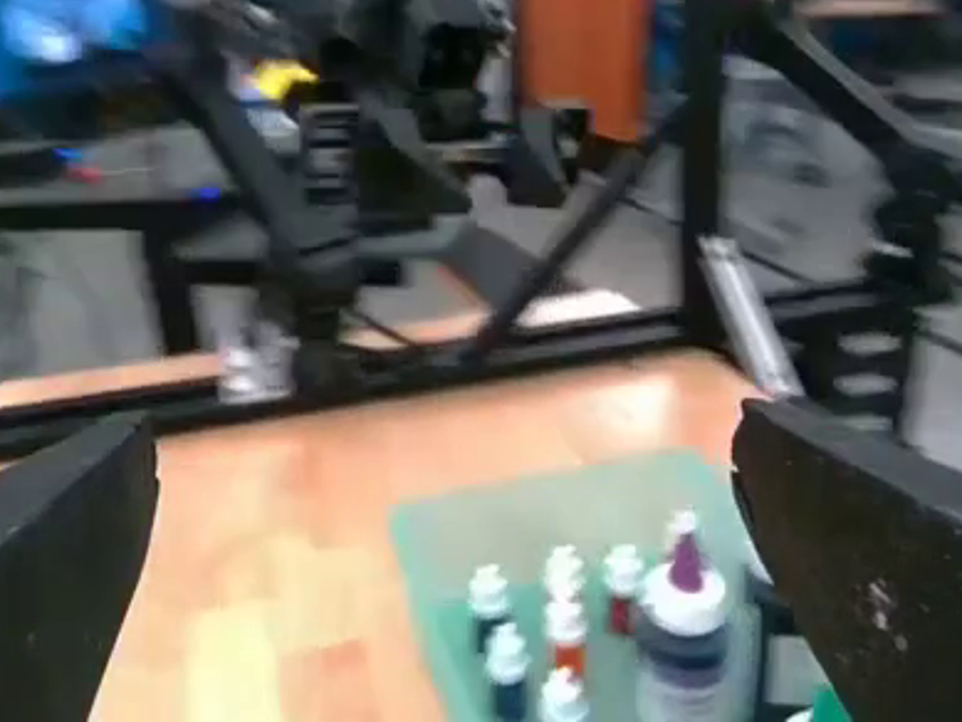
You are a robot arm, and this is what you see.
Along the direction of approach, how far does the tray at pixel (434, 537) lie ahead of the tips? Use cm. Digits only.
31.4
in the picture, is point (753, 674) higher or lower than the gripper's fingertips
lower
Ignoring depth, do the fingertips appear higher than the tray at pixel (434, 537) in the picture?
yes
